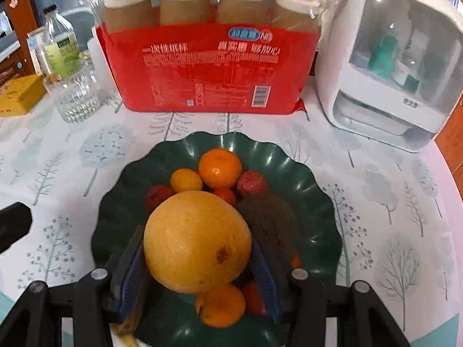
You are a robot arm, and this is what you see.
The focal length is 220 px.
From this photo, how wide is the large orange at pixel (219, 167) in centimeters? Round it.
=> 4 cm
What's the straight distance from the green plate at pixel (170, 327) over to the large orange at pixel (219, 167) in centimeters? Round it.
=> 16 cm
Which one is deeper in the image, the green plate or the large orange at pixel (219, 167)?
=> The large orange
